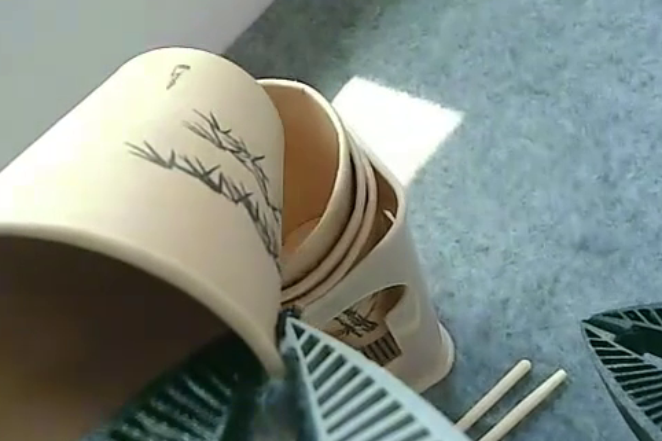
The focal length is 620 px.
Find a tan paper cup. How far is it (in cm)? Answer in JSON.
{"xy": [315, 157], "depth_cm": 21.3}
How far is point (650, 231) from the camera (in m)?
0.325
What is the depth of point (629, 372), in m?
0.179
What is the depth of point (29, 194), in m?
0.101
